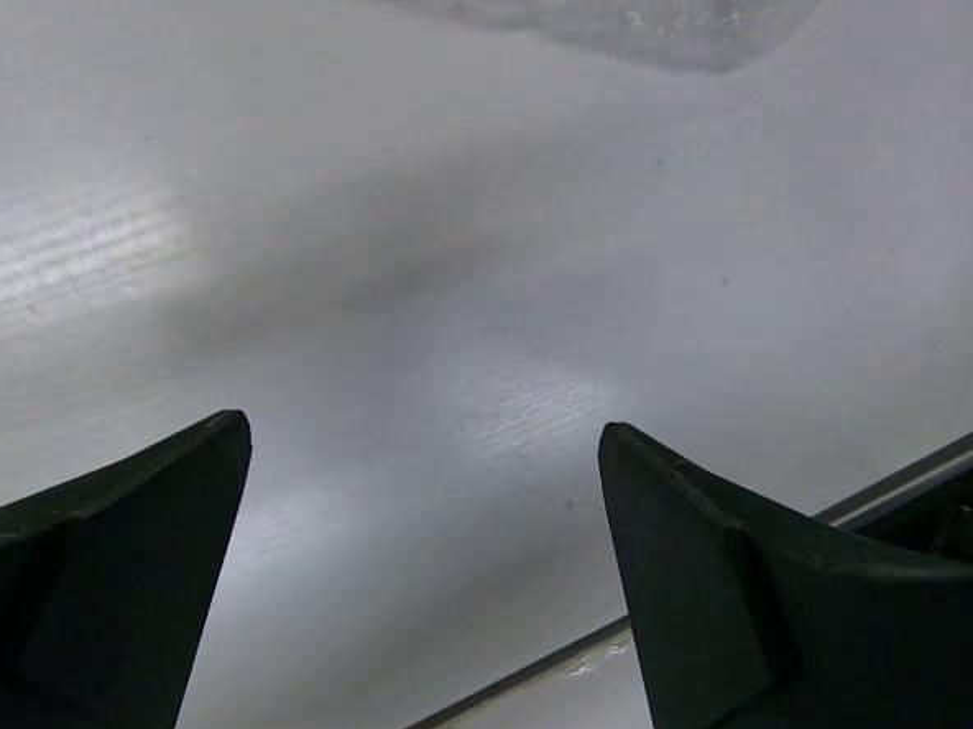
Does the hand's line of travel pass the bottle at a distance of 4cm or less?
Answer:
no
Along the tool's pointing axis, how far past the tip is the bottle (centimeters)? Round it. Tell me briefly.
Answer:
The bottle: 19cm.
